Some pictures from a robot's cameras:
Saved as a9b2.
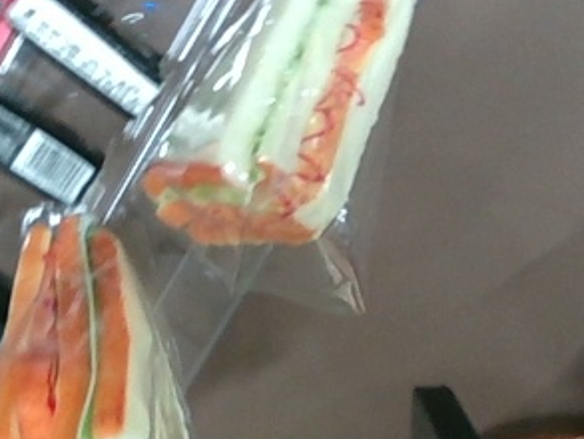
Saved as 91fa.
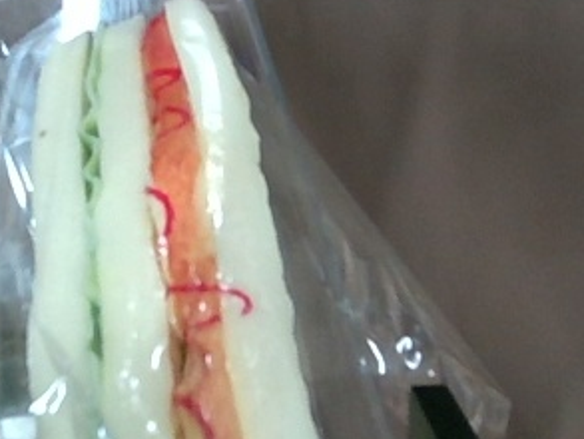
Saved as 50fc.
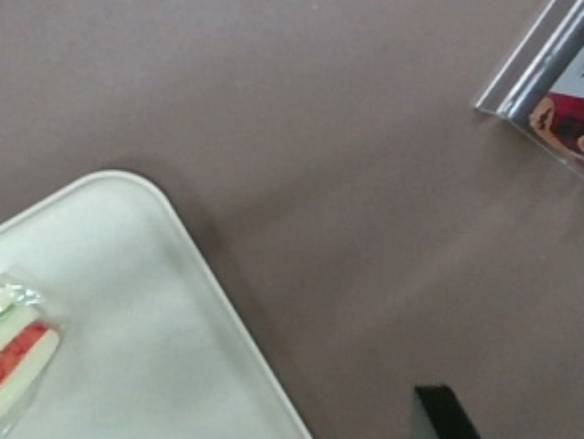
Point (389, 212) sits 42.7 cm from the camera.
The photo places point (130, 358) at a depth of 42.1 cm.
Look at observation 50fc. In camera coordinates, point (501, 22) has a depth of 41.2 cm.
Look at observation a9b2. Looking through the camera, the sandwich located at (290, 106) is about 25.7 cm away.
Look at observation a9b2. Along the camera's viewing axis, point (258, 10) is 29.0 cm out.
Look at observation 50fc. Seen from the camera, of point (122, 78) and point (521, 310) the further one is point (521, 310).
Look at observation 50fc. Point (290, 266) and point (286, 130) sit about 7.5 cm from each other.
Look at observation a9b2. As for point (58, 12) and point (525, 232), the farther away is point (525, 232).
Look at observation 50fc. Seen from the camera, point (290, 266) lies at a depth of 42.6 cm.
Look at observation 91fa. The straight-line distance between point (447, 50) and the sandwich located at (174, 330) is 24.5 cm.
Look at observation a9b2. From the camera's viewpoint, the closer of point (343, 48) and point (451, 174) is point (343, 48).
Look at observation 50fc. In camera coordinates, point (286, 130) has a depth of 40.8 cm.
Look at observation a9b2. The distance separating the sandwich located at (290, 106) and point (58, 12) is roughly 12.9 cm.
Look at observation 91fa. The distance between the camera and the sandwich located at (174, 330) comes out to 14.3 cm.
